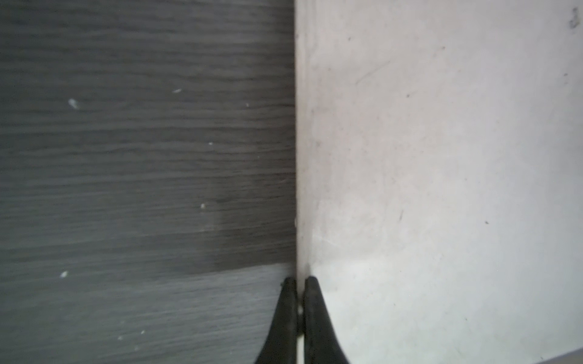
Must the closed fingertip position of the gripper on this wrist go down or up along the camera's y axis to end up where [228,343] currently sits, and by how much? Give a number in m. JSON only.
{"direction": "down", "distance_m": 0.038}

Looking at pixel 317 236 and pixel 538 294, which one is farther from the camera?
pixel 538 294

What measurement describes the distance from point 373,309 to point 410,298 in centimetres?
2.1

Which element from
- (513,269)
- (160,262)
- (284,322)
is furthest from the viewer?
(513,269)

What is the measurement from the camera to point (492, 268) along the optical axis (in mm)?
116

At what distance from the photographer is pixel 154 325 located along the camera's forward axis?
102 mm

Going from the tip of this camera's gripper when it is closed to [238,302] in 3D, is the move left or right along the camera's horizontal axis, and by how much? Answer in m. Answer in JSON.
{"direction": "left", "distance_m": 0.031}

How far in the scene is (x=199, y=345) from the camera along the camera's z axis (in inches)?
4.36

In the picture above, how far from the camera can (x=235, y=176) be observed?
0.289 feet

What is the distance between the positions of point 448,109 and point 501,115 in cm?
2.7

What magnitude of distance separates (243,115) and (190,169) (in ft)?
0.10

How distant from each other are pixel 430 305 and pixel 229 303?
0.371 ft

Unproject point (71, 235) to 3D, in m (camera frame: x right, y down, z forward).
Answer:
(-0.092, 0.023, 0.083)

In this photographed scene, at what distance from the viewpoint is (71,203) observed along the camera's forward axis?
8.0 centimetres

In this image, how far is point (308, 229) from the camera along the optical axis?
0.327 ft

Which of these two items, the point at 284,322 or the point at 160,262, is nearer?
the point at 284,322

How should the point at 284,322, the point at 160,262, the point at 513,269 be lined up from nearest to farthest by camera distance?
the point at 284,322 → the point at 160,262 → the point at 513,269

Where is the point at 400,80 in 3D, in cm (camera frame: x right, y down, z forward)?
(4.2, -3.6, 8.2)

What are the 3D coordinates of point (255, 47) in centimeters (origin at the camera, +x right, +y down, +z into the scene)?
(-1.5, -4.4, 7.5)

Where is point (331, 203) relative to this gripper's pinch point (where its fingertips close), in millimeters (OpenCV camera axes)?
(16, -38, 2)

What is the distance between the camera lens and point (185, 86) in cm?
7.5

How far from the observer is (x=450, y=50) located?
0.266 ft

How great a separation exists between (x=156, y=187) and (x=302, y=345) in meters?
0.08

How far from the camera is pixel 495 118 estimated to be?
9.1cm

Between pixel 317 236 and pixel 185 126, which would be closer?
pixel 185 126

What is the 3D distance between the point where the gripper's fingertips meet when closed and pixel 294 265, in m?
0.01

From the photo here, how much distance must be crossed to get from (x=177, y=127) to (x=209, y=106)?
0.01m
